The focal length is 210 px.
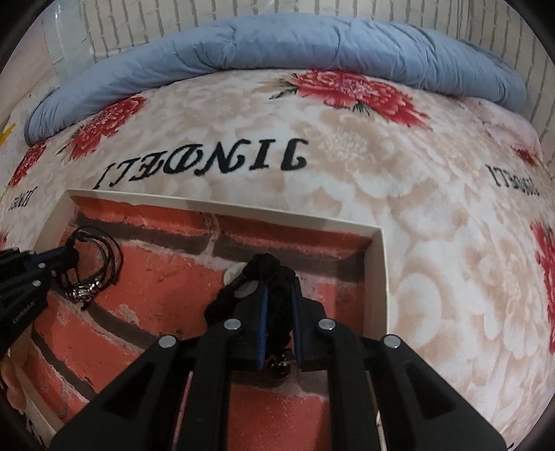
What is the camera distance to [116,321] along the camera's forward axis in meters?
0.119

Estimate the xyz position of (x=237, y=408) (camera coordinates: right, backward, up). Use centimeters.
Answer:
(-2.5, -9.5, -11.2)

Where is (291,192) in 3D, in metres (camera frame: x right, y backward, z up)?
(0.012, -0.189, 0.032)

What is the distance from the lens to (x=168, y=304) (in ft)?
0.433

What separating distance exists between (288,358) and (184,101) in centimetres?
41.6

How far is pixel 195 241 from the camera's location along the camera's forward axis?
160 mm

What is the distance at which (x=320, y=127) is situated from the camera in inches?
9.45

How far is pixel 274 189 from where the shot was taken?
19.0 centimetres

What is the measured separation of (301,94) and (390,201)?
247 mm

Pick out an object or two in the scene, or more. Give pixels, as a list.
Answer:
- thick black woven bracelet [267, 273]
- white brick-patterned wall [241, 10]

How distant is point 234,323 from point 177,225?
4.70 inches

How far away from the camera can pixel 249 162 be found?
8.28 inches

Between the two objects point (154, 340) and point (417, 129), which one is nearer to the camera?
point (154, 340)

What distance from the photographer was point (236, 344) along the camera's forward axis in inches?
2.65

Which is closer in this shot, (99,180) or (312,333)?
(312,333)

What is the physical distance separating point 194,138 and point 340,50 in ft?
1.319

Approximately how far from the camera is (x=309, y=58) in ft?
1.225

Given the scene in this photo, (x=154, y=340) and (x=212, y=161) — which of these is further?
(x=212, y=161)
